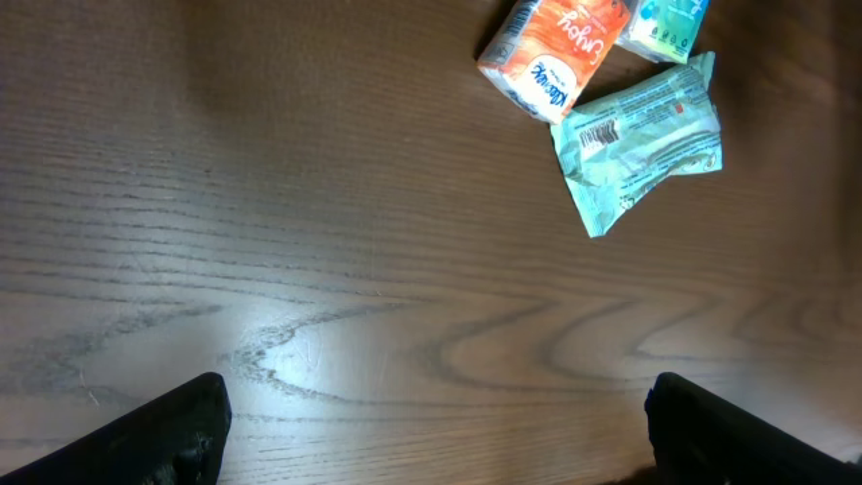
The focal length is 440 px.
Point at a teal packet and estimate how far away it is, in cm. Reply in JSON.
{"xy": [639, 136], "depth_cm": 26.0}
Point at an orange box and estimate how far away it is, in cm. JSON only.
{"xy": [548, 47], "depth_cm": 21.8}
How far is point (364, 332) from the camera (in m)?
0.267
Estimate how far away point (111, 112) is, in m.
0.184
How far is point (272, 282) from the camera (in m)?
0.235
